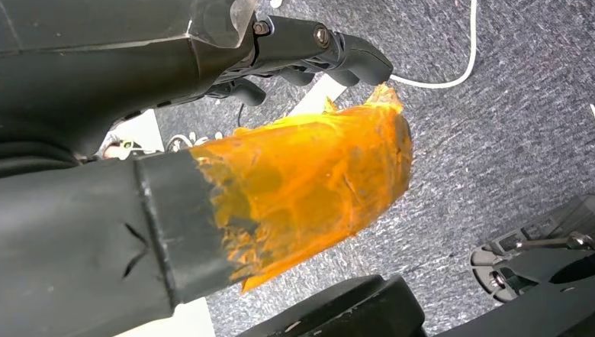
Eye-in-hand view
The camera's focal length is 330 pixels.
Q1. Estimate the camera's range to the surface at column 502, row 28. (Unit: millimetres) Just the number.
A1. 505

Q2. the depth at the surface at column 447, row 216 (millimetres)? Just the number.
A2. 589

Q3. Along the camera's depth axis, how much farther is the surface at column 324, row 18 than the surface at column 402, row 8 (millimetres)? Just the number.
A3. 147

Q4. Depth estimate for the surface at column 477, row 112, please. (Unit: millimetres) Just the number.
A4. 540

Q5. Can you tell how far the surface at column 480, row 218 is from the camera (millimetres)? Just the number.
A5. 548

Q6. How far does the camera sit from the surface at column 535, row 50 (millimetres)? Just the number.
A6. 475

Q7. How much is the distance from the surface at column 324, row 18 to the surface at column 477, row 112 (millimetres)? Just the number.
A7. 425

